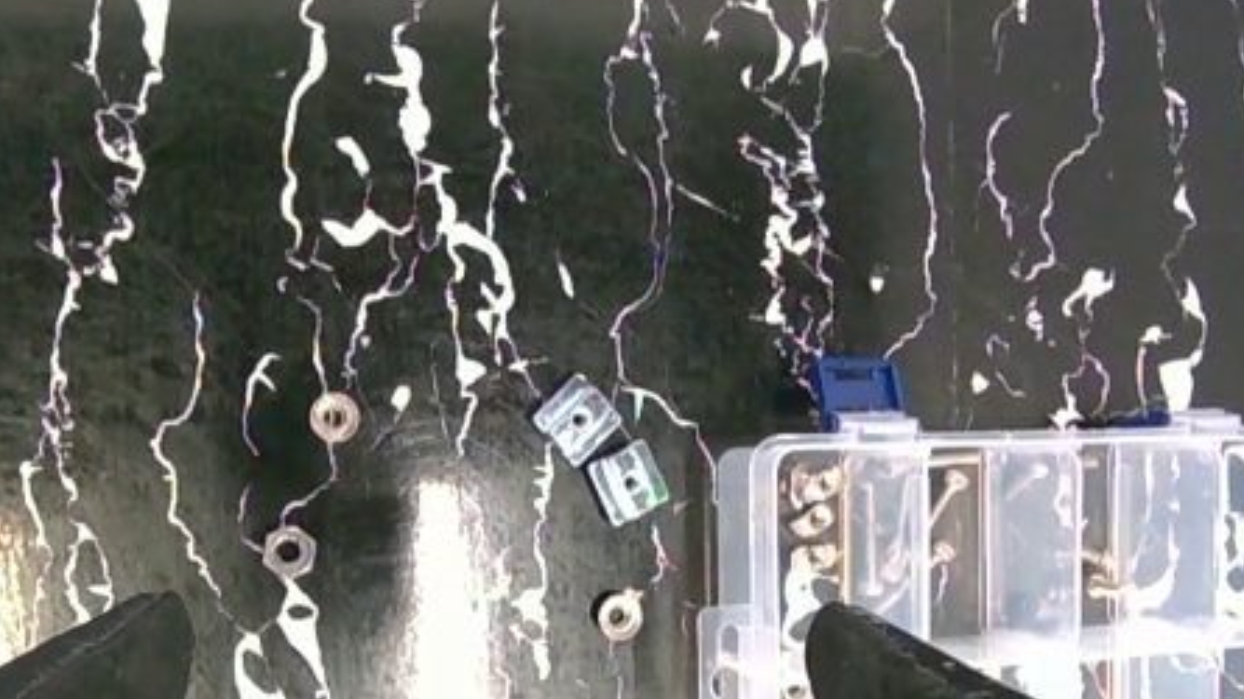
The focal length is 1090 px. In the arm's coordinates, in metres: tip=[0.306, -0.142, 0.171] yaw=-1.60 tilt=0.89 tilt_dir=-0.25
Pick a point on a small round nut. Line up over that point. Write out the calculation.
Small round nut: pixel (616, 616)
Going straight down, the gripper lands at: (354, 552)
Offset right in the picture ≈ 0.078 m
Offset up in the picture ≈ -0.019 m
Picture right, in the arm's axes = (cos(yaw), sin(yaw)) = (cos(-1.60), sin(-1.60)) = (-0.029, -1.000)
Picture up, in the arm's axes = (-sin(yaw), cos(yaw)) = (1.000, -0.029)
Move = offset right · picture right + offset up · picture up = 0.078 · (-0.029, -1.000) + (-0.019) · (1.000, -0.029) = (-0.021, -0.077) m
New position = tip + move = (0.306, -0.142) + (-0.021, -0.077) = (0.285, -0.219) m
Length of the move = √((-0.021)² + (-0.077)²) = 0.080 m
Already lined up (within 0.02 m)? 0.080 ≥ 0.02, so no
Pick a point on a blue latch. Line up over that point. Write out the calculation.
Blue latch: pixel (848, 381)
Going straight down, the gripper lands at: (354, 552)
Offset right in the picture ≈ 0.142 m
Offset up in the picture ≈ 0.052 m
Picture right, in the arm's axes = (cos(yaw), sin(yaw)) = (cos(-1.60), sin(-1.60)) = (-0.029, -1.000)
Picture up, in the arm's axes = (-sin(yaw), cos(yaw)) = (1.000, -0.029)
Move = offset right · picture right + offset up · picture up = 0.142 · (-0.029, -1.000) + 0.052 · (1.000, -0.029) = (0.048, -0.144) m
New position = tip + move = (0.306, -0.142) + (0.048, -0.144) = (0.354, -0.286) m
Length of the move = √(0.048² + (-0.144)²) = 0.152 m
Already lined up (within 0.02 m)? 0.152 ≥ 0.02, so no
